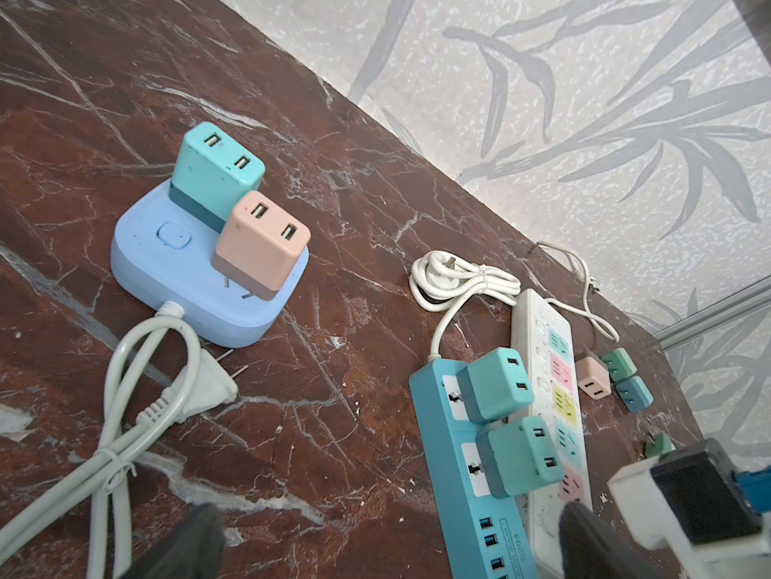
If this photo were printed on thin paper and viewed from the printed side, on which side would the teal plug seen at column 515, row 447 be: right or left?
right
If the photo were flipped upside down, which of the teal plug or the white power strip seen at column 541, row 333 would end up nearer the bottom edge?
the white power strip
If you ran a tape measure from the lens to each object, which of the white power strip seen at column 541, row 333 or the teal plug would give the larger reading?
the white power strip
